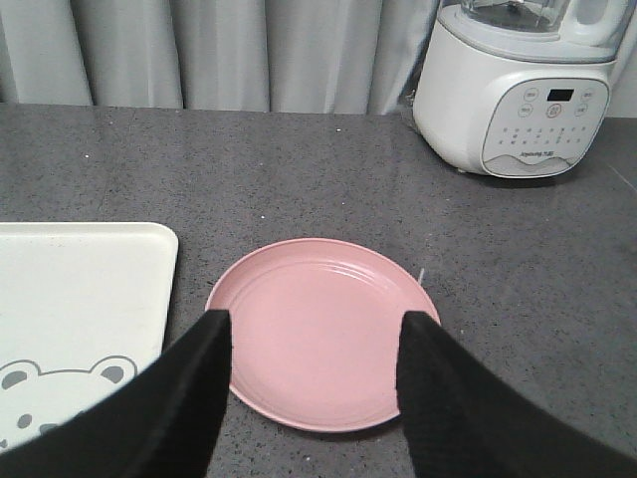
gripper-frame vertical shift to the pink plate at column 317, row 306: Down: 6 in.
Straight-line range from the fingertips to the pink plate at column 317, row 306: 13 in.
